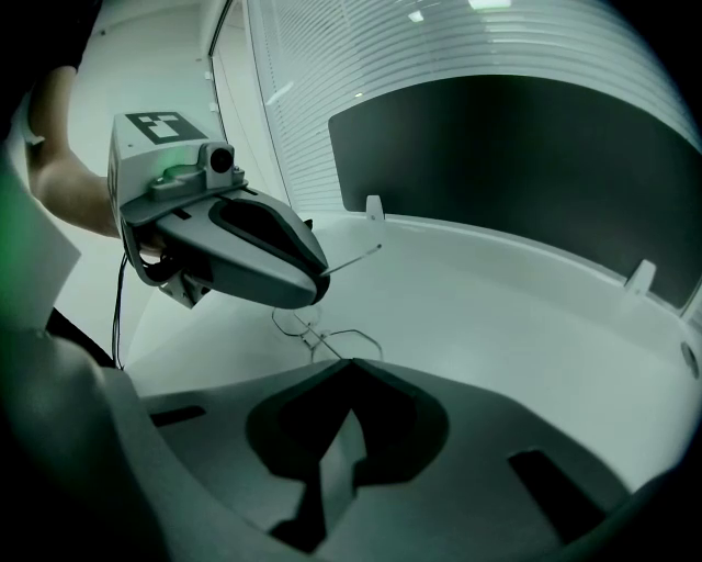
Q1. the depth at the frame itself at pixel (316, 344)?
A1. It's about 13.3 cm away.

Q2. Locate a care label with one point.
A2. The camera can't see the care label from here.

